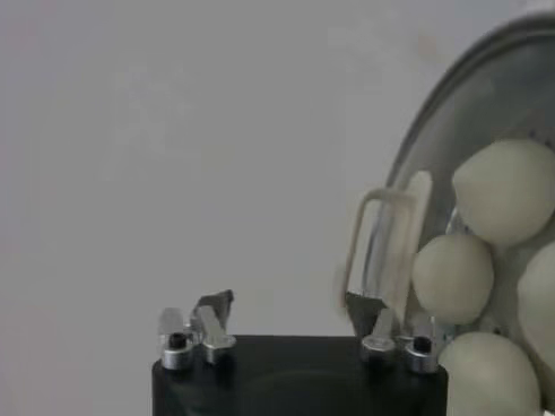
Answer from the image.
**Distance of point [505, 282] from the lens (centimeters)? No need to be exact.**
around 28 cm

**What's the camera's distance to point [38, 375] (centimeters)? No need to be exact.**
around 52 cm

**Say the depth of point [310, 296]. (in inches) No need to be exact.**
around 21 in

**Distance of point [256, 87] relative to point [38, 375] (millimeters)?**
around 514 mm

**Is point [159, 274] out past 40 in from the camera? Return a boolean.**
false

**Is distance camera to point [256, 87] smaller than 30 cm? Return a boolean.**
false

